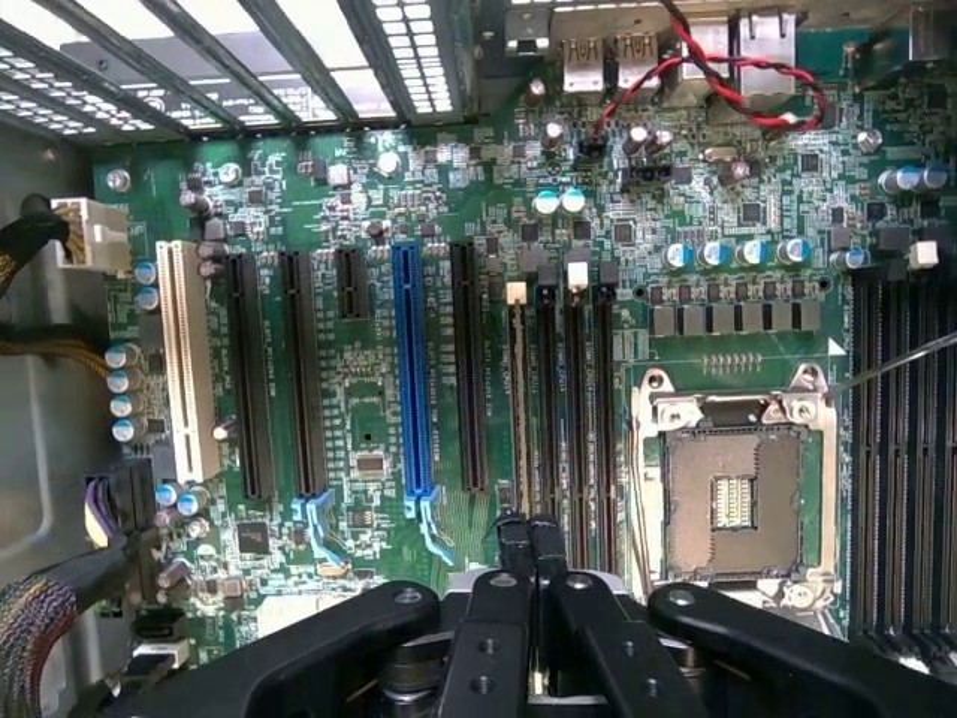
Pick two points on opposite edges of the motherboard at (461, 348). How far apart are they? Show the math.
Real span: about 26.9 cm
Edges: (110, 363), (851, 332)
Span in the image = sqrt((851 - 110)^2 + (363 - 332)^2) = 742 px
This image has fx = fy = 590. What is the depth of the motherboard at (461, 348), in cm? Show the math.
Depth = focal length * real span / span in the image = 590 * 26.9 / 742 = 21.4 cm
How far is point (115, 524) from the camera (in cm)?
18.8
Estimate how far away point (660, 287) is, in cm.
21.2
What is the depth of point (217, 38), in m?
0.14
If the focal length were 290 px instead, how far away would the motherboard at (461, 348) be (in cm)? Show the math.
Depth = focal length * real span / span in the image = 290 * 26.9 / 742 = 10.5 cm
